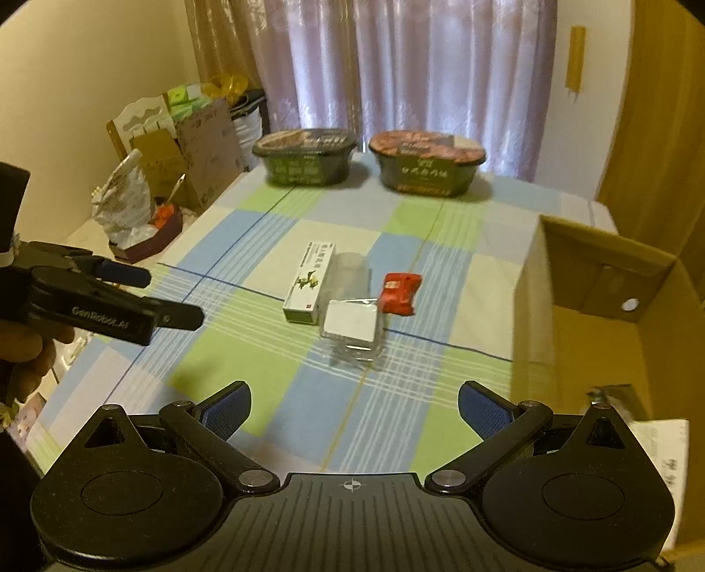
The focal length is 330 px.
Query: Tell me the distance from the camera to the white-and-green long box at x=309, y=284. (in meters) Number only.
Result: 0.403
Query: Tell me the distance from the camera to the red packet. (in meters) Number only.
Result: 0.394
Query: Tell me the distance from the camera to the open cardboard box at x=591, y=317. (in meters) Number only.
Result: 0.359
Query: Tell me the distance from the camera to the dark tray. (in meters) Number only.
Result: 0.934
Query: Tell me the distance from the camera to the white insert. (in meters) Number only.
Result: 0.345
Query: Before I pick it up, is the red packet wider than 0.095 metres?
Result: no
